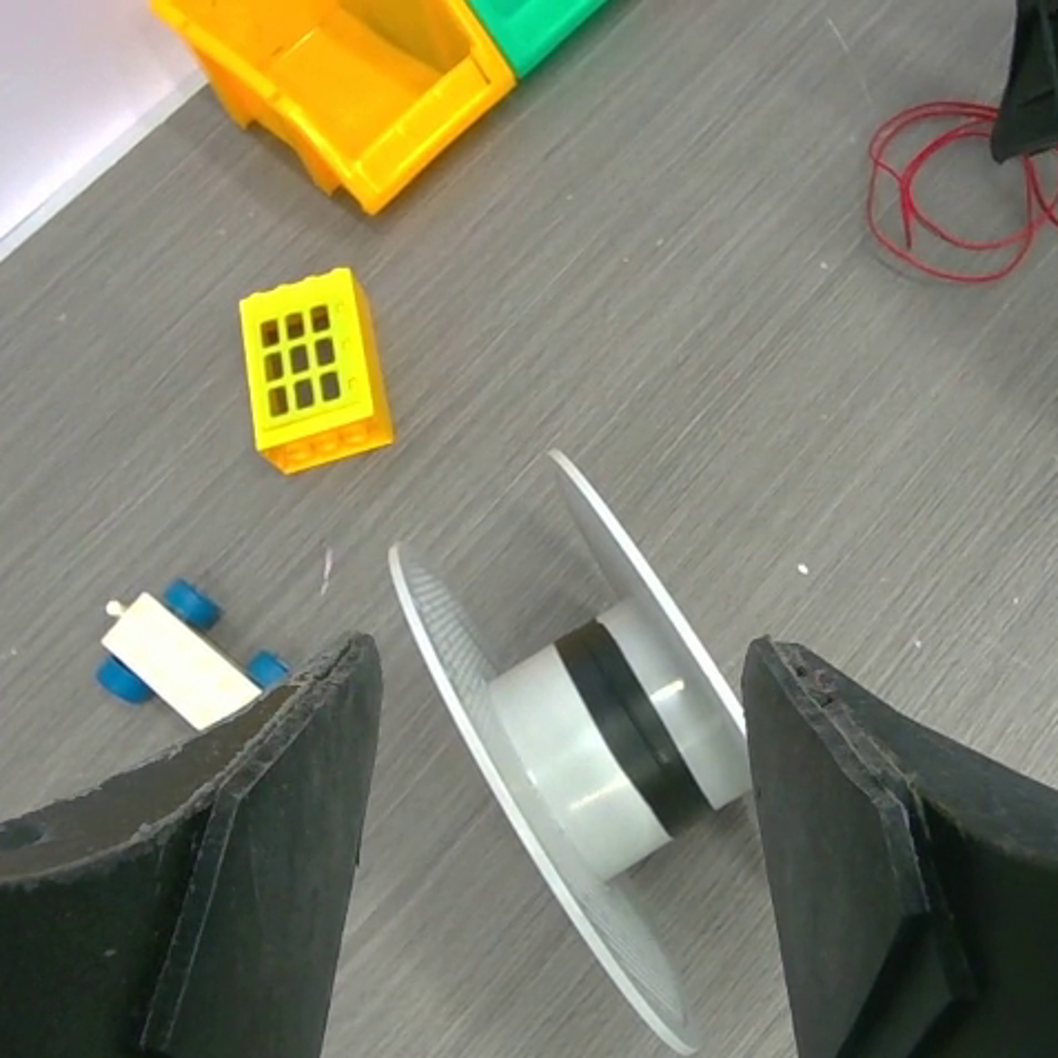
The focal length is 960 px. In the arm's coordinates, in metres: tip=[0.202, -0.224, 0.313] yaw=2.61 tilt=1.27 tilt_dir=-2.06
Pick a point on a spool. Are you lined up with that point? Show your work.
Spool: pixel (604, 730)
Spot straight below the gripper: (665, 801)
Error right in the image ≈ -0.018 m
Error up in the image ≈ 0.021 m
Image right, in the arm's axes = (cos(yaw), sin(yaw)) = (cos(2.61), sin(2.61)) = (-0.862, 0.507)
Image up, in the arm's axes = (-sin(yaw), cos(yaw)) = (-0.507, -0.862)
Move = error right × image right + error up × image up = -0.018 × (-0.862, 0.507) + 0.021 × (-0.507, -0.862) = (0.005, -0.027) m
New position = tip + move = (0.202, -0.224) + (0.005, -0.027) = (0.207, -0.251) m
Distance to move = √(0.005² + (-0.027)²) = 0.027 m
Lined up (within 0.02 m)? 0.027 ≥ 0.02, so no
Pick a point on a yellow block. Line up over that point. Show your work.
Yellow block: pixel (316, 382)
Spot straight below the gripper: (665, 801)
Error right in the image ≈ -0.180 m
Error up in the image ≈ 0.225 m
Image right, in the arm's axes = (cos(yaw), sin(yaw)) = (cos(2.61), sin(2.61)) = (-0.862, 0.507)
Image up, in the arm's axes = (-sin(yaw), cos(yaw)) = (-0.507, -0.862)
Move = error right × image right + error up × image up = -0.180 × (-0.862, 0.507) + 0.225 × (-0.507, -0.862) = (0.041, -0.285) m
New position = tip + move = (0.202, -0.224) + (0.041, -0.285) = (0.243, -0.509) m
Distance to move = √(0.041² + (-0.285)²) = 0.288 m
Lined up before moving (within 0.02 m)? 0.288 ≥ 0.02, so no
